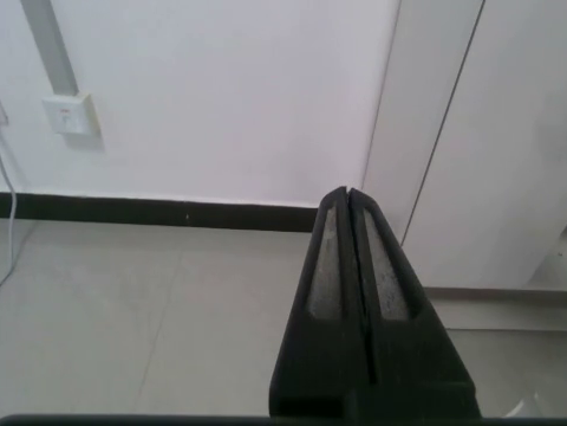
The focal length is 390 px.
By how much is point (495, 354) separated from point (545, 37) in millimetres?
623

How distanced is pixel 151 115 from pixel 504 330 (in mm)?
873

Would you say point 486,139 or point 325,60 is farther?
point 325,60

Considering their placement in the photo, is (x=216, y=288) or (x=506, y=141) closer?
(x=506, y=141)

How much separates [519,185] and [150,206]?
0.746 meters

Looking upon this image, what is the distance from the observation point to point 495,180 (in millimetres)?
535

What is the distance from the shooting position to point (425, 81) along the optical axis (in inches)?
18.49

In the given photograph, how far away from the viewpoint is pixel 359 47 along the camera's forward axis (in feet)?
2.308

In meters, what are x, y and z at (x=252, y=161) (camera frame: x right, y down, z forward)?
(-0.067, -0.112, 0.847)

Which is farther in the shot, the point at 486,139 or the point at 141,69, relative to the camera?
the point at 141,69

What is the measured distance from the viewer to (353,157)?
2.756 ft

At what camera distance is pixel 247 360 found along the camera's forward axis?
71.5 centimetres

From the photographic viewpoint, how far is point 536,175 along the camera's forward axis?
0.531 metres

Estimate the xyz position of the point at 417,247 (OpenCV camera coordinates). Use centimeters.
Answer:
(22.1, 5.7, 61.7)

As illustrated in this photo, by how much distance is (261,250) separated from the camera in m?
0.907

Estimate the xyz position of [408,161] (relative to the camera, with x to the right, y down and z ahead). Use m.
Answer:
(0.180, -0.075, 0.545)

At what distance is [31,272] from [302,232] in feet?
1.920

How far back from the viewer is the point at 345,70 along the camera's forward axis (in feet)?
2.388

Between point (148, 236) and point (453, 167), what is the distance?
0.689 m

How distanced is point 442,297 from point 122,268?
0.689 m

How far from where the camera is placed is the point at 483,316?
31.34 inches
